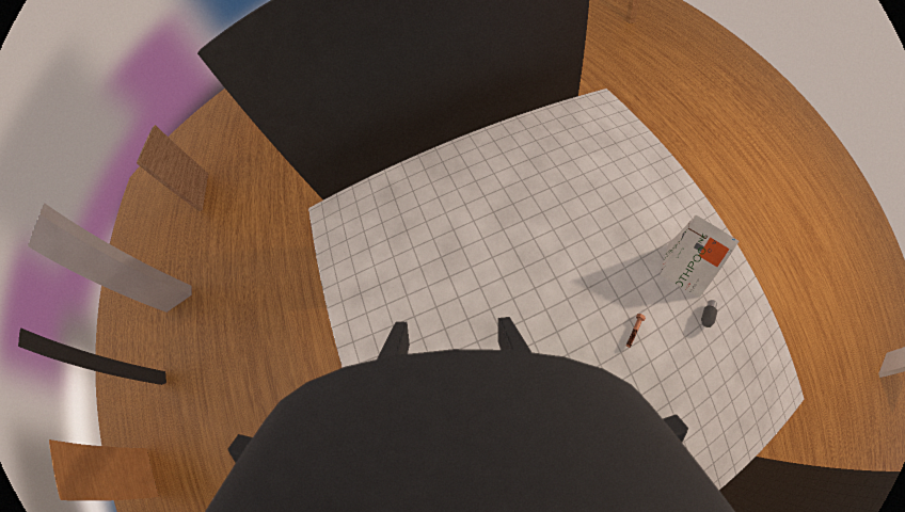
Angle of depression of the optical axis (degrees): 65°
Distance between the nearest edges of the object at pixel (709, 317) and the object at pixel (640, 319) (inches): 3.8 inches
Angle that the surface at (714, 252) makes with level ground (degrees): 58°
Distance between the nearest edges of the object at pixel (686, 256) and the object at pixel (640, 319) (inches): 2.9 inches
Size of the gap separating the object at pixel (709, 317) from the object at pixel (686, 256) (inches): 0.6 inches
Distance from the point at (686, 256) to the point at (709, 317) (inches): 3.7 inches
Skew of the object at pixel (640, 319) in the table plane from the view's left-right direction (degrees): 56°
